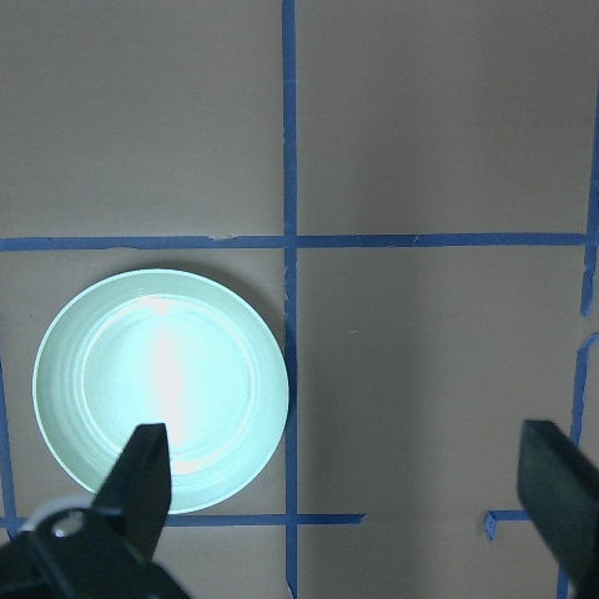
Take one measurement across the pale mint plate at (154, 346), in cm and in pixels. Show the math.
Physical size: about 19.8 cm
Edges: (38, 354), (285, 420)
Size in pixels = sqrt((285 - 38)^2 + (420 - 354)^2) = 256 px
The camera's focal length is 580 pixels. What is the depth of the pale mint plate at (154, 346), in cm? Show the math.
Distance = focal length * physical size / size in pixels = 580 * 19.8 / 256 = 44.9 cm
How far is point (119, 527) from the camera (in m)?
0.109
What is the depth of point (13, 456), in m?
0.484
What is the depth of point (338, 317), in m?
0.469
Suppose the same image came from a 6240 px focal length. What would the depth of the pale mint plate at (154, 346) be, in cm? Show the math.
Distance = focal length * physical size / size in pixels = 6240 * 19.8 / 256 = 482.6 cm
